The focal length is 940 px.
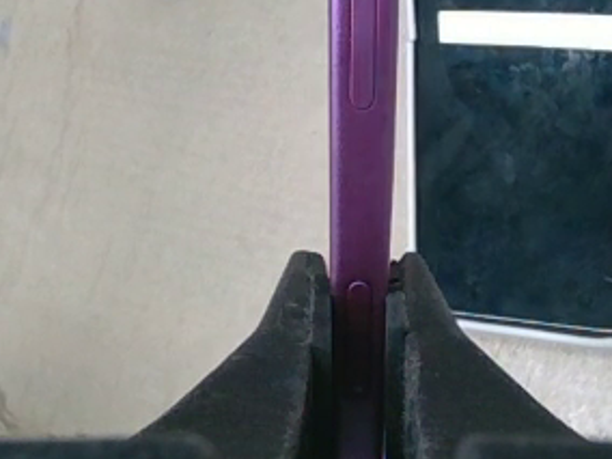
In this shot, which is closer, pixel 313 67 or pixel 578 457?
pixel 578 457

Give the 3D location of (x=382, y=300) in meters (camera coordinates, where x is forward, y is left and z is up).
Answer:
(0.118, -0.010, -0.009)

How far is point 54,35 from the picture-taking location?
38.7cm

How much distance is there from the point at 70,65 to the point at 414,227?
0.575 ft

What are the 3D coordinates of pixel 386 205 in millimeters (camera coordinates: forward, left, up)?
(111, -10, 3)

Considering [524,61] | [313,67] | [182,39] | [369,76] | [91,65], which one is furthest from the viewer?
[91,65]

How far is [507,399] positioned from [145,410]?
0.971 ft

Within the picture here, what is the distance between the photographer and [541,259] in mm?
250

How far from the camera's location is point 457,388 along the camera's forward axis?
9.1 cm

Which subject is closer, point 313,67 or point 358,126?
point 358,126

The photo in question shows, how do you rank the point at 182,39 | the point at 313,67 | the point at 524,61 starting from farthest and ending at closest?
1. the point at 182,39
2. the point at 313,67
3. the point at 524,61

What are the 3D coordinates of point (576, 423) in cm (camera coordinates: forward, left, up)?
(25.9, -7.5, -5.4)

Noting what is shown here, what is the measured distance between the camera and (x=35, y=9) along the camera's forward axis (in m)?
0.394

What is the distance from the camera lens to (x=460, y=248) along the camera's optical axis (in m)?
0.265

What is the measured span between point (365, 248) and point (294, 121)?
202 millimetres

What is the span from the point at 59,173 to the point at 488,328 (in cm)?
20.5

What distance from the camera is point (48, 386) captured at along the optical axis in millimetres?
404

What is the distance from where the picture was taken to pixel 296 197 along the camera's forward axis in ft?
1.032

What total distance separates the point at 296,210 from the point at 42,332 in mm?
148

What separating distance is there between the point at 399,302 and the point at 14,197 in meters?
0.324

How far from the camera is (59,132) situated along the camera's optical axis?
0.388m

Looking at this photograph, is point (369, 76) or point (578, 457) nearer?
point (578, 457)

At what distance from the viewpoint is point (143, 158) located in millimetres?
359
